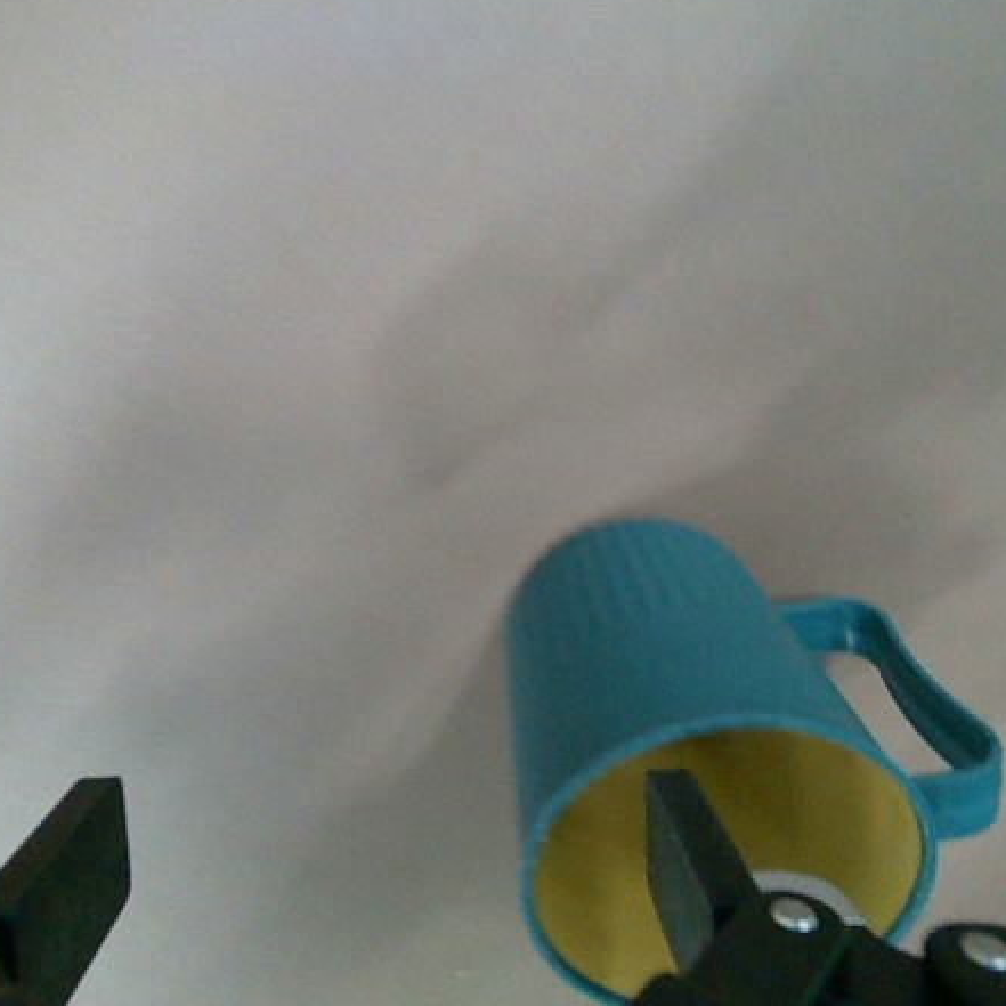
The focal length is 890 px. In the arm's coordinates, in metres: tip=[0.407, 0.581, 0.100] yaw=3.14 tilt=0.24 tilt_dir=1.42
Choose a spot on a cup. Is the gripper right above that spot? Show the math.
Cup: pixel (680, 710)
Going straight down, the gripper lands at: (417, 560)
Gap right in the image ~ 0.056 m
Gap up in the image ~ 0.008 m (measured parallel to the ground, though from here the point appears below the landing spot)
Image right, in the arm's axes = (cos(yaw), sin(yaw)) = (cos(3.14), sin(3.14)) = (-1.000, 0.002)
Image up, in the arm's axes = (-sin(yaw), cos(yaw)) = (-0.002, -1.000)
Move = gap right * image right + gap up * image up = 0.056 * (-1.000, 0.002) + 0.008 * (-0.002, -1.000) = (-0.056, -0.008) m
New position = tip + move = (0.407, 0.581) + (-0.056, -0.008) = (0.351, 0.573) m
Distance to move = sqrt((-0.056)**2 + (-0.008)**2) = 0.057 m
Lined up (within 0.02 m)? 0.057 >= 0.02, so no
